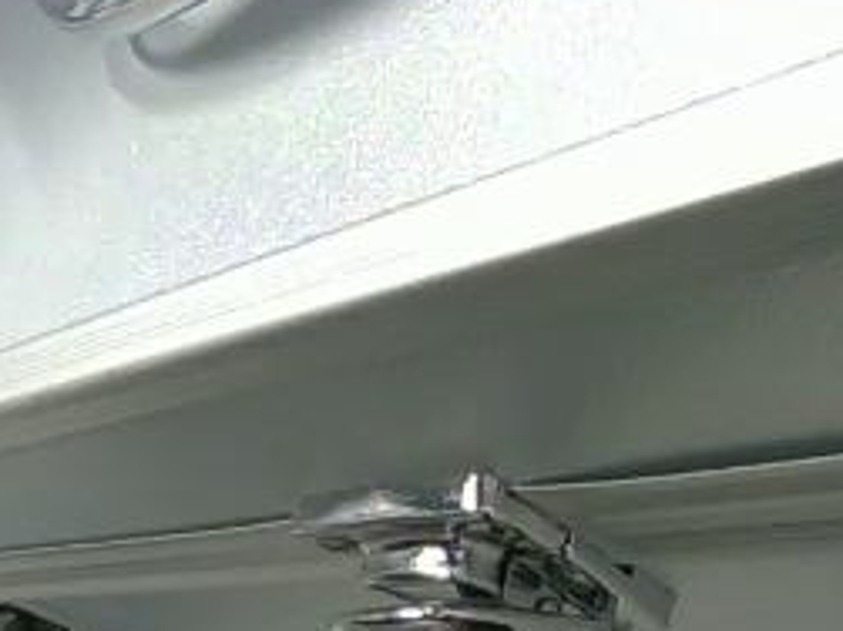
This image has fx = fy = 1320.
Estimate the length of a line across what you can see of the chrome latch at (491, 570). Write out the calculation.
Physical span ≈ 4.2 cm
Opposite edges: (299, 532), (672, 606)
Span in the image = √((672 - 299)² + (606 - 532)²) = 380 px
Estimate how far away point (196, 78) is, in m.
0.15
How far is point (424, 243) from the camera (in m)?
0.10
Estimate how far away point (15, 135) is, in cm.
18.7
